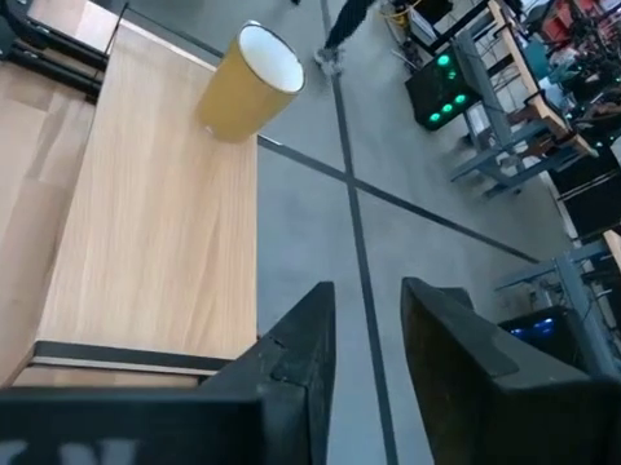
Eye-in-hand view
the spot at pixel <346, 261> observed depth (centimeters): 211.3
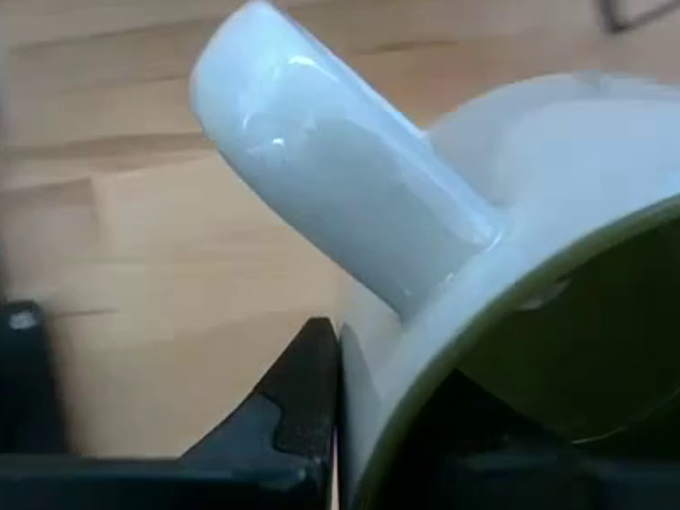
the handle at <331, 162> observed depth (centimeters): 7.0
